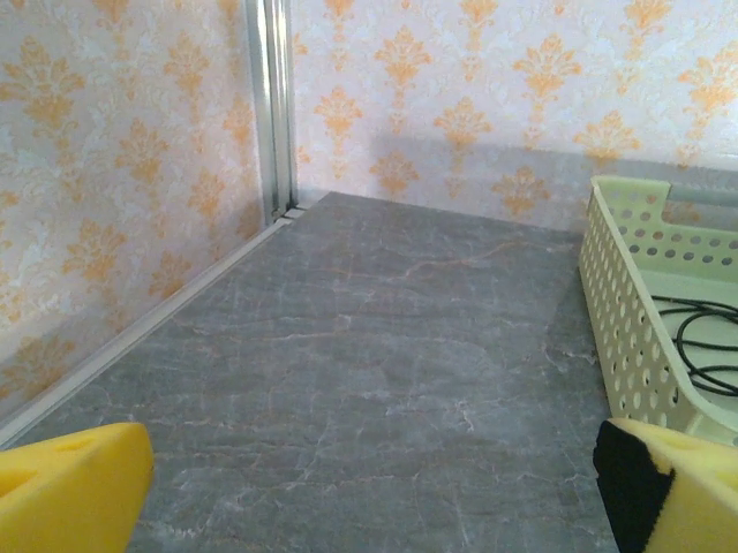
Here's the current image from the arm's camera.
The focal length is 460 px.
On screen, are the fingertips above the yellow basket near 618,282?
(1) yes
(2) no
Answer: 2
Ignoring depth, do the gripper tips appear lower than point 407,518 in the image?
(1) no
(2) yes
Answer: 1
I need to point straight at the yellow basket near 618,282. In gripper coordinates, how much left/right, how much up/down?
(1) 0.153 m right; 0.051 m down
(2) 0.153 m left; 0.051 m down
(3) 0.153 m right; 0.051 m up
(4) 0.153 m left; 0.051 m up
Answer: 1
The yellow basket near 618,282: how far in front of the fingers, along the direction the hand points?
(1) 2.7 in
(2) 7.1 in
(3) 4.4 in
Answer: 2
